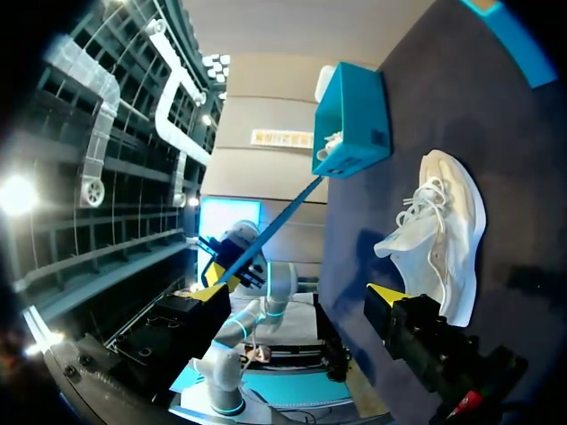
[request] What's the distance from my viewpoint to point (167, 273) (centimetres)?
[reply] 561.9 centimetres
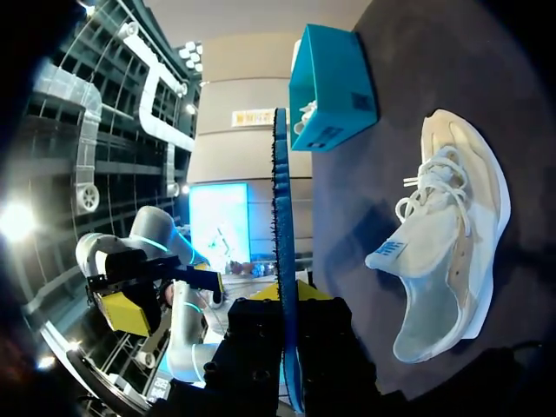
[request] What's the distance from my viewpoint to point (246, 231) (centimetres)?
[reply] 183.1 centimetres
